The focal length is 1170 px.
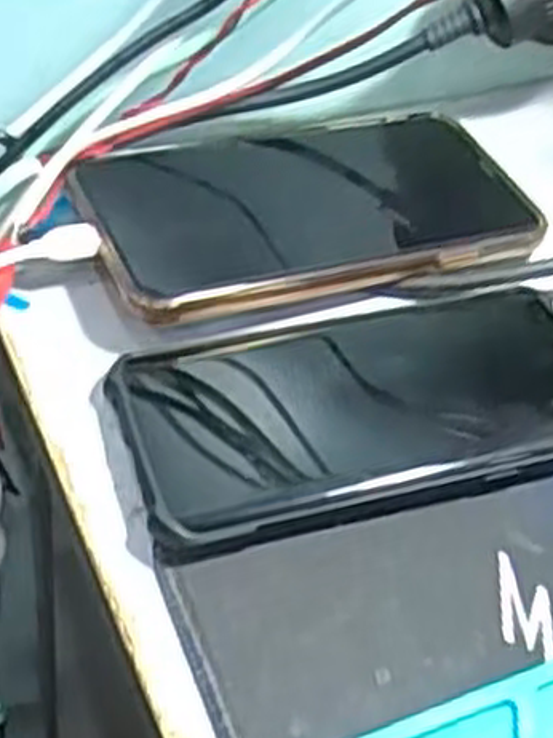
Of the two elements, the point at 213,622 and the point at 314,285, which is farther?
the point at 314,285

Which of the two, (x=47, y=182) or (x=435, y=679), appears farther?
(x=47, y=182)

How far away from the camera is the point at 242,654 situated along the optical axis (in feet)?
1.003

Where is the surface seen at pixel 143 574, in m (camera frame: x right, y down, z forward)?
(-0.036, 0.056, 0.319)

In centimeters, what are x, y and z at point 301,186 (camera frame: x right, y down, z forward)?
(1.0, -7.2, 45.5)

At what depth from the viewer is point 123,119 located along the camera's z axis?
0.361 meters

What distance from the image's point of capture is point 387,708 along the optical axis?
299 millimetres

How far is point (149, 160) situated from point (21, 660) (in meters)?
0.378

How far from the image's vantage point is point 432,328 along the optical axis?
460mm

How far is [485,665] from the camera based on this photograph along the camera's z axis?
0.309 m

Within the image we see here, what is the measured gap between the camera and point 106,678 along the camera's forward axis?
601 mm

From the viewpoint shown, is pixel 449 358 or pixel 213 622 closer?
pixel 213 622

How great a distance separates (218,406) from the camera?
468 millimetres

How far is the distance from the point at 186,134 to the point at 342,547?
0.575 feet

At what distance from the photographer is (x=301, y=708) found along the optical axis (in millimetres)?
298

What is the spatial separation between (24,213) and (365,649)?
0.170 meters

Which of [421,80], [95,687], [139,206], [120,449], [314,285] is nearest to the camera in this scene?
[120,449]

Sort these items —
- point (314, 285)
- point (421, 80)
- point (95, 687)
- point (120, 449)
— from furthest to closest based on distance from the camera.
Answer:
point (95, 687) > point (421, 80) > point (314, 285) > point (120, 449)

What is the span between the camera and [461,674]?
306 mm

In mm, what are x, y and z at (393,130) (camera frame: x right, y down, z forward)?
(47, -96, 463)

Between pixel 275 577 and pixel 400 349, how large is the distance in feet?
0.540

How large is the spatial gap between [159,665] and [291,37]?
0.613 feet
